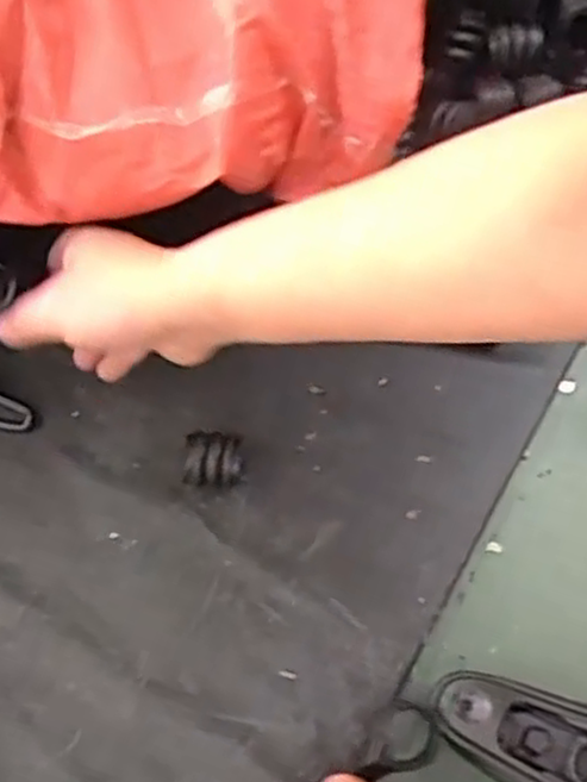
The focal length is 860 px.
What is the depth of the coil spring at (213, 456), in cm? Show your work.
Endpoints: (184, 460), (243, 459)
True span ≈ 4.0 cm
Apparent span = sqrt((243 - 184)^2 + (460 - 459)^2) = 59 px
Distance = focal length * true span / apparent span = 860 * 4.0 / 59 = 58.3 cm
